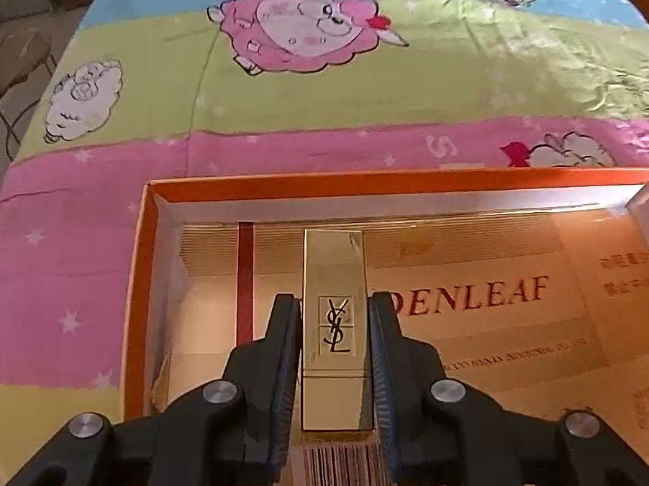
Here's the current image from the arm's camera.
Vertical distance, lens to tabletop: 16.9 centimetres.
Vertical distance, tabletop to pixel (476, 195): 1.7 centimetres.
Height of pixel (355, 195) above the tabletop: 2.0 centimetres.
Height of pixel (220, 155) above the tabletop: 0.0 centimetres.
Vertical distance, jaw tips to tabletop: 4.2 centimetres.
